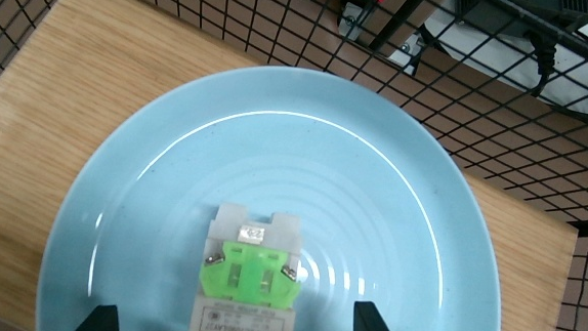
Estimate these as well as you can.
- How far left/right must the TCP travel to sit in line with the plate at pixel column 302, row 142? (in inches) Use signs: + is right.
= 1.1
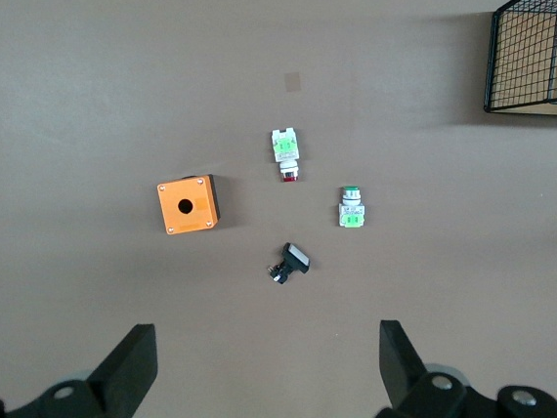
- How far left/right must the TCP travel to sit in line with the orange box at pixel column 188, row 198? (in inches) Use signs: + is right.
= -5.7
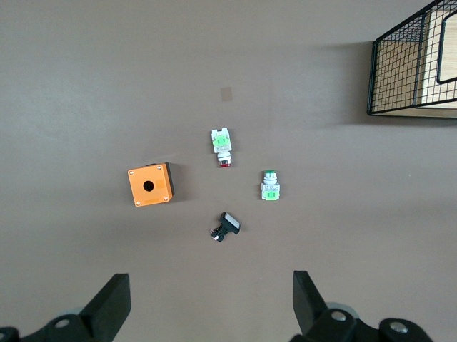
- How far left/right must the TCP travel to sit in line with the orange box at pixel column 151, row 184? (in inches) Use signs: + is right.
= -5.9
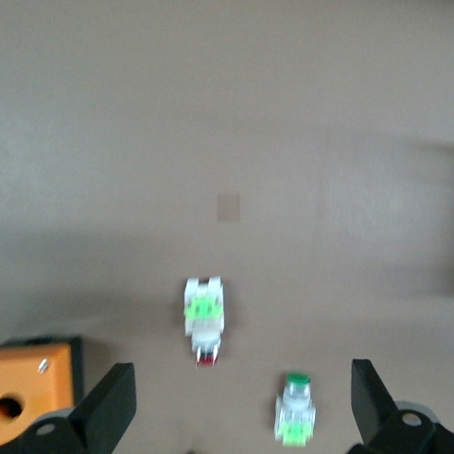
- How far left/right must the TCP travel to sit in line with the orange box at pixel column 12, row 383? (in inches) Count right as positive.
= -7.9
